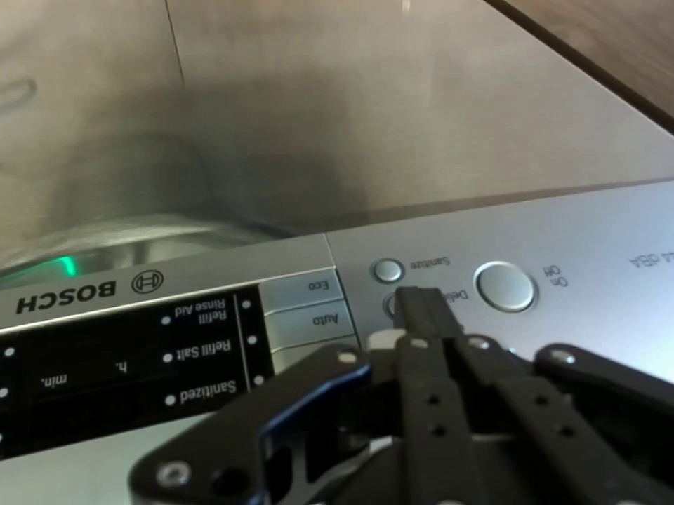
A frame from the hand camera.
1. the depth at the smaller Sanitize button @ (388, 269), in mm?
196
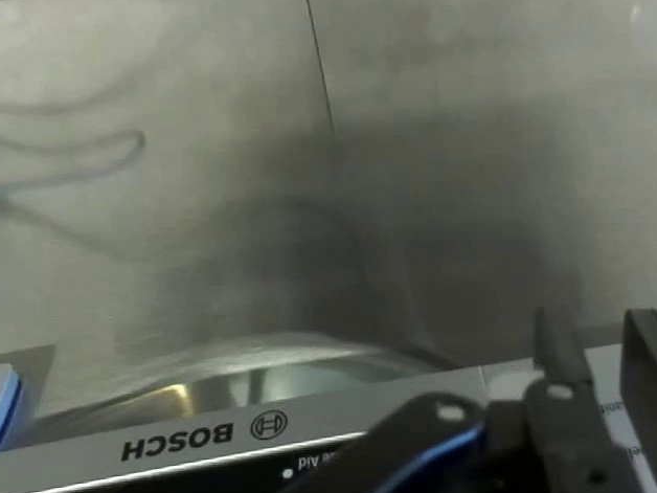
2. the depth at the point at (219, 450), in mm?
247
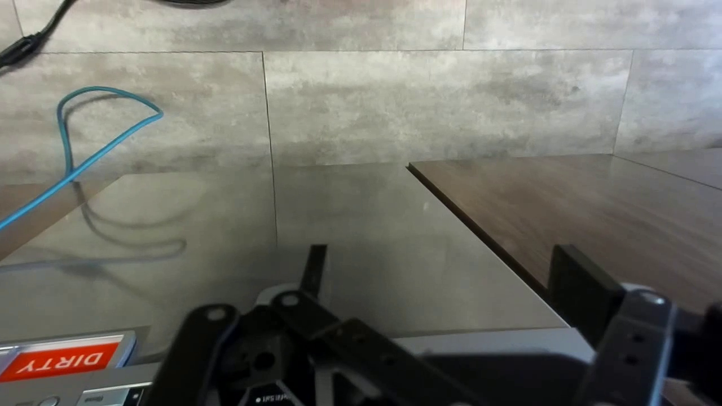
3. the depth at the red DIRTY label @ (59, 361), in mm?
319
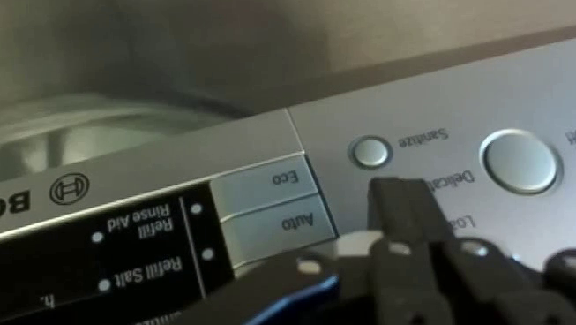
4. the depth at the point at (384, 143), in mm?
196
